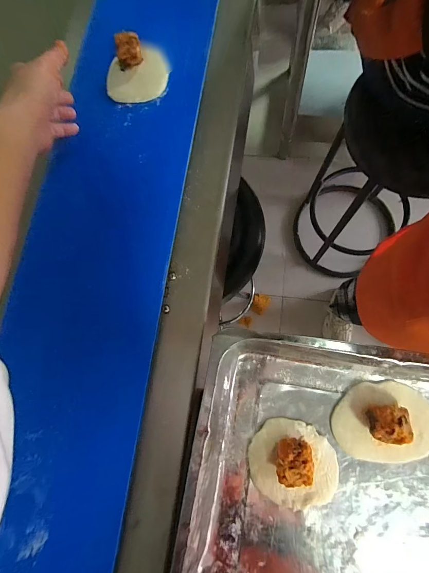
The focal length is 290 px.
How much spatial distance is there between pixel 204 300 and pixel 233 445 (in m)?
0.166

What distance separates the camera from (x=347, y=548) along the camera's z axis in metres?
0.306

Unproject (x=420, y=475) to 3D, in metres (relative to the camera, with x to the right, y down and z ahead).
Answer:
(0.220, 0.202, 0.308)

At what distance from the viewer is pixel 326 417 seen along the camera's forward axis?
0.327 metres

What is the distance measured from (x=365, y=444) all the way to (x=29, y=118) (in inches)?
18.35

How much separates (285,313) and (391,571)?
0.801m

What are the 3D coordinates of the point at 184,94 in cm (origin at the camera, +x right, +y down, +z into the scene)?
(-3.9, -25.6, 38.5)

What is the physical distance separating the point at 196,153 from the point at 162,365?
0.273m

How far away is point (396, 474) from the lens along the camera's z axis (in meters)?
0.310

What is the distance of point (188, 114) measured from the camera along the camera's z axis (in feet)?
1.253

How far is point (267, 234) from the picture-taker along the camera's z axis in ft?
3.763

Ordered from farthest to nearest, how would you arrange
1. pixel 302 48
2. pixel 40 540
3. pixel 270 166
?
pixel 270 166, pixel 302 48, pixel 40 540

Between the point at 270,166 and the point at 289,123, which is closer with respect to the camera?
the point at 289,123

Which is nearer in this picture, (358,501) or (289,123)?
(358,501)

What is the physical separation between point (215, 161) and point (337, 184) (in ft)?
3.060

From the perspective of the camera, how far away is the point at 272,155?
4.029ft

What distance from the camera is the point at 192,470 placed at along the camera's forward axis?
282 millimetres

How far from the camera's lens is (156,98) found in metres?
0.392

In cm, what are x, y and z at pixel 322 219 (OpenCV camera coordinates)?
(44.2, -27.5, 118.6)

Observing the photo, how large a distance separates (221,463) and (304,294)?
0.822 meters

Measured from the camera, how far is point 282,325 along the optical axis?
107.4 cm

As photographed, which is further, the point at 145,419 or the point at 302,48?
the point at 302,48

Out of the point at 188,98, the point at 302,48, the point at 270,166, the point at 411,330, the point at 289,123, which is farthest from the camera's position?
the point at 270,166
